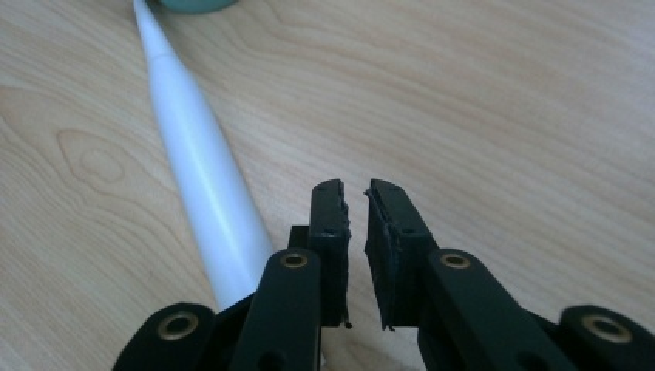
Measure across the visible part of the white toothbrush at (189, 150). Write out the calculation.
Actual size ≈ 2.5 cm
Edge pixels: (168, 158), (225, 138)
Size in pixels = √((225 − 168)² + (158 − 138)²) = 60 px
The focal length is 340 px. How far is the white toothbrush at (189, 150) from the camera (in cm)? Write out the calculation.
Distance = focal length × actual size / size in pixels = 340 × 2.5 / 60 = 14.2 cm
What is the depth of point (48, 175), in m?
0.151
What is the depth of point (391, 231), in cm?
7.7
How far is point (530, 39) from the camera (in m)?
0.181
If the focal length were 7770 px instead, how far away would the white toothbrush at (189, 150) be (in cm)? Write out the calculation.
Distance = focal length × actual size / size in pixels = 7770 × 2.5 / 60 = 323.8 cm
